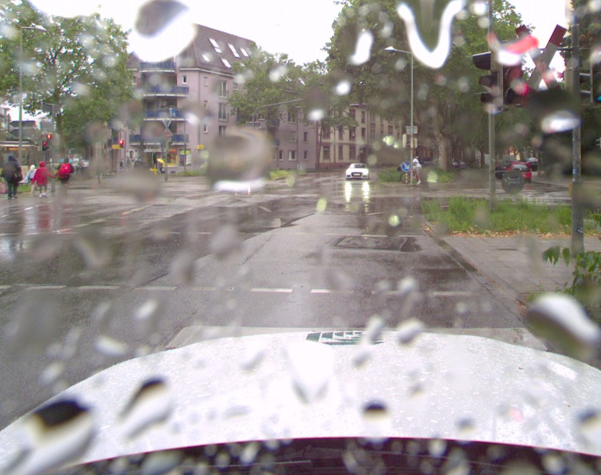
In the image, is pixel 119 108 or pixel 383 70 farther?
pixel 119 108

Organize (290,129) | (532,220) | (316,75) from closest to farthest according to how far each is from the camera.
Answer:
(532,220), (316,75), (290,129)

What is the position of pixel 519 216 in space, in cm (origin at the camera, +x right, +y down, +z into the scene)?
(488, -43, 1001)

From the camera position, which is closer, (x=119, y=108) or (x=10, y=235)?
(x=10, y=235)

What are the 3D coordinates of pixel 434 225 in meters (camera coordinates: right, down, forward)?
(2.95, -0.27, 10.01)

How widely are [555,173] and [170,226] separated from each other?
33.9m

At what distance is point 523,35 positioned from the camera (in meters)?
6.35

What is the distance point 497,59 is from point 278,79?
49215 millimetres

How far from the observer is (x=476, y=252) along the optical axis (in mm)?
7332

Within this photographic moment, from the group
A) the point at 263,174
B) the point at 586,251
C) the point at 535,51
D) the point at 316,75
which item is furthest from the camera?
the point at 316,75

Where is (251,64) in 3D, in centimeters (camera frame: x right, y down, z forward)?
(-567, -1965, 5182)

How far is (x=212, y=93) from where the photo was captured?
54.2m

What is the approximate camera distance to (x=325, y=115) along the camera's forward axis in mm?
61993

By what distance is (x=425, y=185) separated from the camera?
26.9 metres

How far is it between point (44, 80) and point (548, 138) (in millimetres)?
44219

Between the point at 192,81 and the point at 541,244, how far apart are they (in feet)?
167

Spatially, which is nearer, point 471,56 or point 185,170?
point 471,56

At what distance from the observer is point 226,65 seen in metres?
55.5

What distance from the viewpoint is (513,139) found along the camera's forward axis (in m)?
6.75

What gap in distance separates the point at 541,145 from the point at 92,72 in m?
37.5

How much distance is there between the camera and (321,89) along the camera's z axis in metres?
61.7

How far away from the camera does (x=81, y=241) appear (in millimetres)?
9149

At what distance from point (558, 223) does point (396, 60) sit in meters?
27.7
